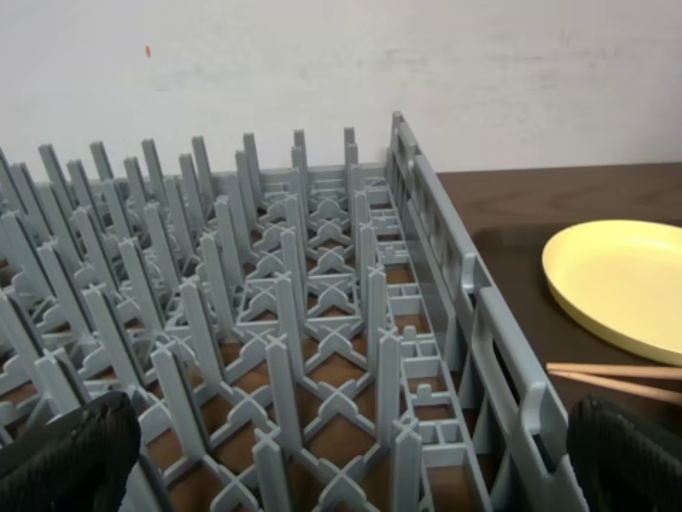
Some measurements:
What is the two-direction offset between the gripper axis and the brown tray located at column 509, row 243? 156 mm to the right; 112 mm down
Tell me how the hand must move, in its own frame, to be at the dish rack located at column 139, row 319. 166 mm to the left; 134 mm down; 236 mm forward
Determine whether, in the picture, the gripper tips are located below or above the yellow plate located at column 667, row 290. below
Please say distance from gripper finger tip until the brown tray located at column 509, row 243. 386 mm
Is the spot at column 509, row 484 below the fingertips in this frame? yes
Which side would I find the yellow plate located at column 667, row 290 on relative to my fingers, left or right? right
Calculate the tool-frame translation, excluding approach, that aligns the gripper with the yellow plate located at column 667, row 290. 263 mm to the right; 118 mm down
